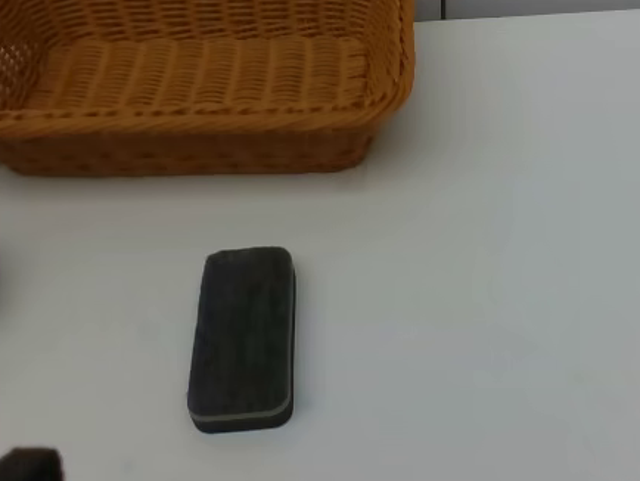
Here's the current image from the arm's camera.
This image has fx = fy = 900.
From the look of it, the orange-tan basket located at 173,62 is 65 centimetres from the camera.
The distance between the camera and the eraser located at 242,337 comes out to 45 centimetres.
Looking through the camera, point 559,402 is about 43 centimetres away.
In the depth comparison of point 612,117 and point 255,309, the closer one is point 255,309.
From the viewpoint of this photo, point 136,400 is 46 centimetres away.
